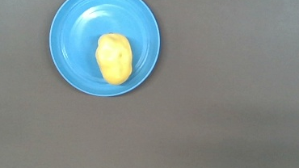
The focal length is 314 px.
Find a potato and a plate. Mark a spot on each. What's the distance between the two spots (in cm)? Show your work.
Potato: pixel (113, 58), depth ≈ 53.6 cm
Plate: pixel (76, 35), depth ≈ 58.2 cm
Difference across the image ≈ 8.5 cm
Depth difference = 58.2 - 53.6 = 4.6 cm
Straight-line distance = √(difference across the image² + depth difference²) = √(8.5² + 4.6²) = 9.7 cm
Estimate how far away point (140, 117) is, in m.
0.610
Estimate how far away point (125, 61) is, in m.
0.545
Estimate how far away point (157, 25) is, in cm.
56.2
